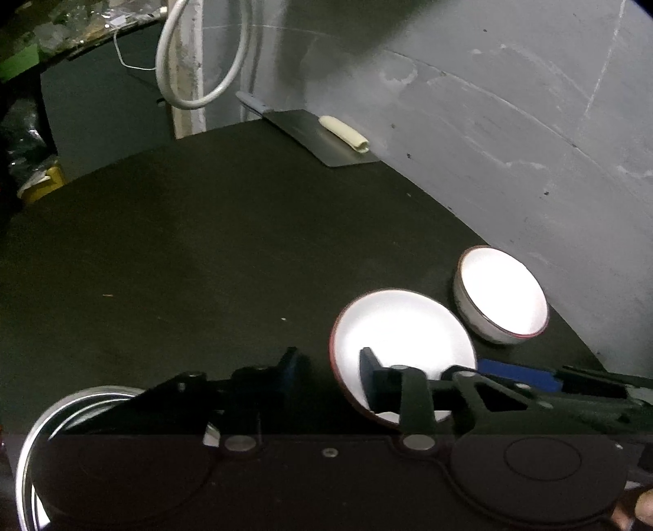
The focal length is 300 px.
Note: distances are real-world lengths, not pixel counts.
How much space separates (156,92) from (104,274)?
0.873 m

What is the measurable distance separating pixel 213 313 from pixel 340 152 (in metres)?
0.264

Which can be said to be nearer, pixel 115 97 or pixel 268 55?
pixel 268 55

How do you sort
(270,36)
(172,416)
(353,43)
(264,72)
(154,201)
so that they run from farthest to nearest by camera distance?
(264,72) → (270,36) → (353,43) → (154,201) → (172,416)

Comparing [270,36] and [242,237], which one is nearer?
[242,237]

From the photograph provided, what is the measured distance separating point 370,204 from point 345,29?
25.6cm

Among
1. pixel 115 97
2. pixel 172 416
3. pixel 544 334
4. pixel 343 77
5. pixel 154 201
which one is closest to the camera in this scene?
pixel 172 416

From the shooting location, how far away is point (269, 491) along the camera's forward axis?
0.043 m

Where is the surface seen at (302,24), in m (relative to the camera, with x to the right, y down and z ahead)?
(-0.043, -0.400, 0.350)

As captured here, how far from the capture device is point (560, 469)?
38 millimetres

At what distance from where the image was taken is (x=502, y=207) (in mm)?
274

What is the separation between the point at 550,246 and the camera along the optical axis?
243 millimetres

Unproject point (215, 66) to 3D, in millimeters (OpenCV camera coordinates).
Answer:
(-239, -450, 492)

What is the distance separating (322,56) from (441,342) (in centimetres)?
41.6

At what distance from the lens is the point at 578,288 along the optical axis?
23.1 centimetres

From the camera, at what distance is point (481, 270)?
233 mm

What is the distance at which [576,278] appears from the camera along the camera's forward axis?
0.230 metres

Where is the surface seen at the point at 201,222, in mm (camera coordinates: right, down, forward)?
(-117, -53, 258)

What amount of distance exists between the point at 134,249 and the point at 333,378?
19.8 centimetres

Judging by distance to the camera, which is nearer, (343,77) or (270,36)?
(343,77)

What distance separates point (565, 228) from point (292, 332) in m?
0.263

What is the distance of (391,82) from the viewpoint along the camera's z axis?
304 millimetres

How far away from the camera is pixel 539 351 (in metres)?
0.221
